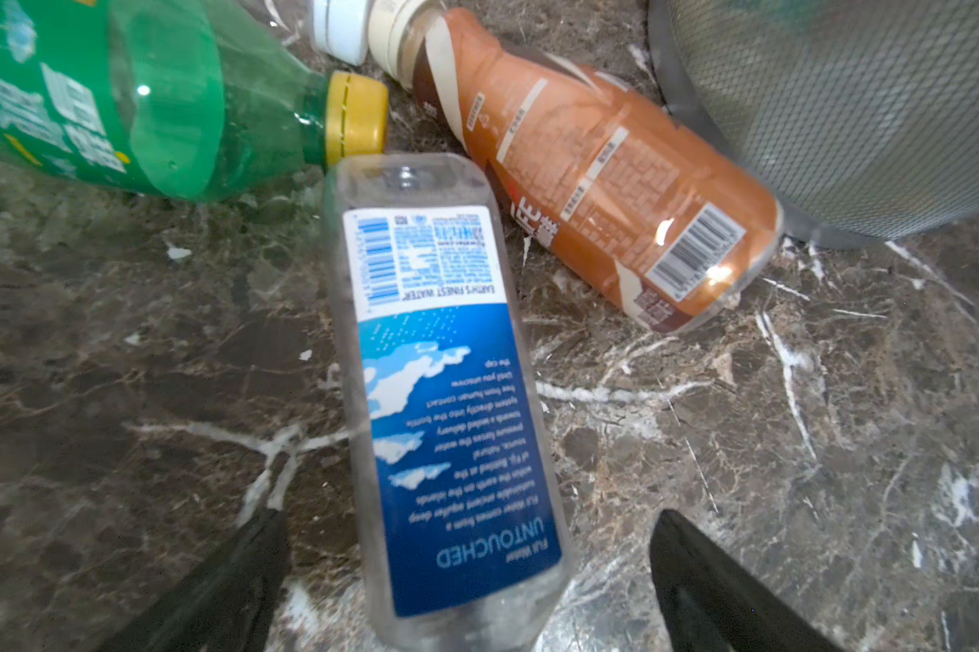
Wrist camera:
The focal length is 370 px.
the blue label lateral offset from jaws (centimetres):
left by 0.7
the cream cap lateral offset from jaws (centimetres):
left by 2.7
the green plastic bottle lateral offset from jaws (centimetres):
left by 7.9
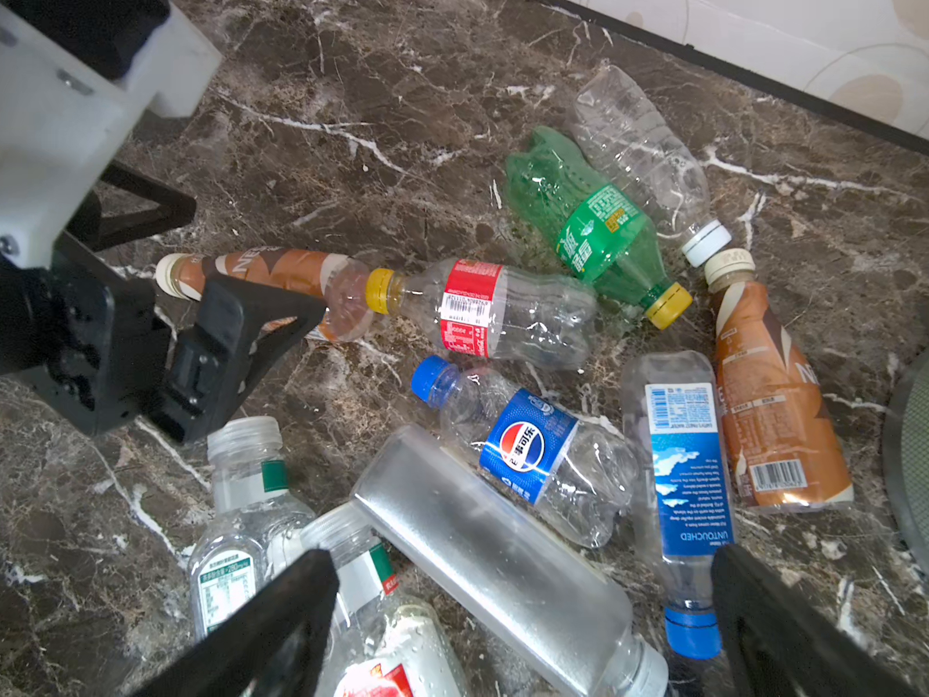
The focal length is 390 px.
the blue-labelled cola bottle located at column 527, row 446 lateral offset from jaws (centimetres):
right by 0.5
